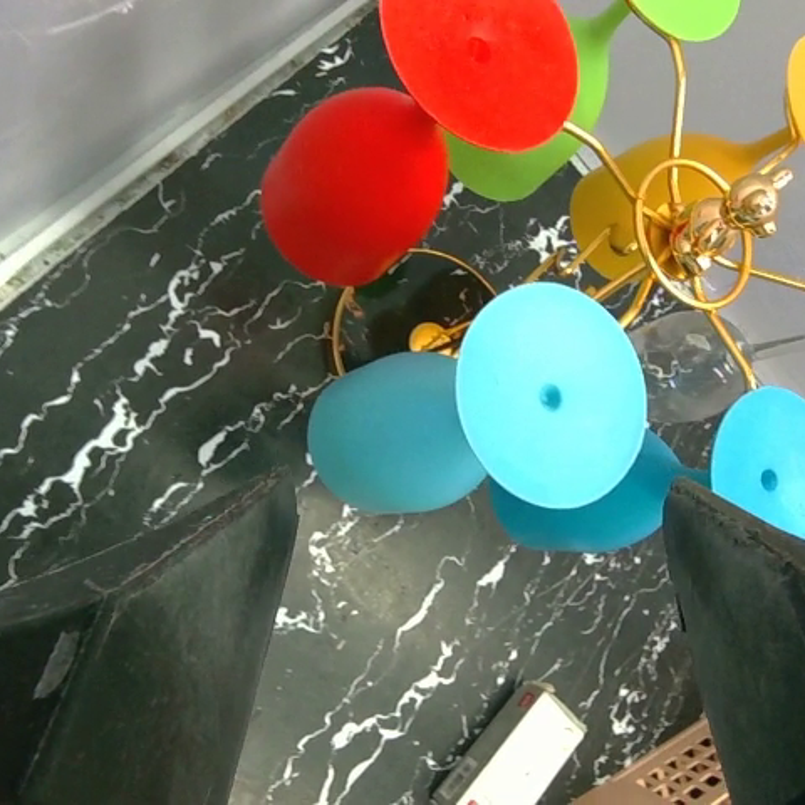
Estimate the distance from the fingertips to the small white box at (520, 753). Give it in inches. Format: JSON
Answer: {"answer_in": 16.6}
